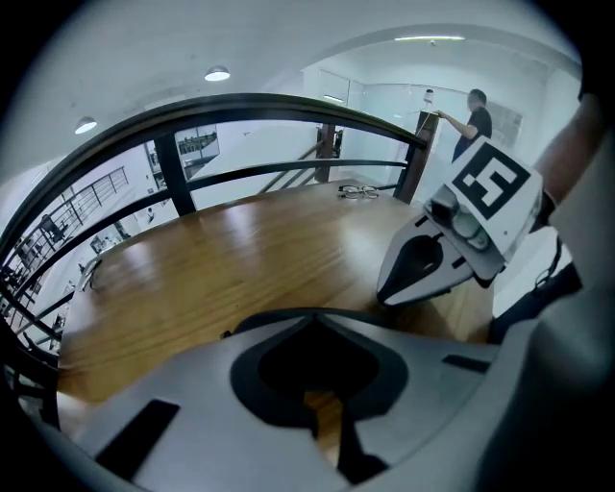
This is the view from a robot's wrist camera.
How much further from the lens than the spot at pixel (395, 205) is the spot at pixel (329, 158)? Don't use digits. One hundred seventy-one centimetres.
Distance of the spot at pixel (363, 251) from the lens? Don't use digits. Twenty-four centimetres.
Estimate how far the spot at pixel (329, 158) lies from the spot at pixel (395, 205) in the physical scene. Don't use digits. Two hundred thirteen centimetres.
Calculate the distance from the spot at pixel (431, 220) to the spot at pixel (240, 299). Don't use digits. Twenty-four centimetres.
How far does the spot at pixel (183, 280) lie from the point of view of this shot? Don't use digits. Eighteen centimetres.
Estimate how far from the lens the spot at pixel (240, 299) is. Don't use digits. Seventeen centimetres.
How far from the camera would you say the spot at pixel (431, 220) is? Don't use digits. Thirteen centimetres.
What distance separates the spot at pixel (299, 206) from the camera? Don't use digits. Thirty-six centimetres.
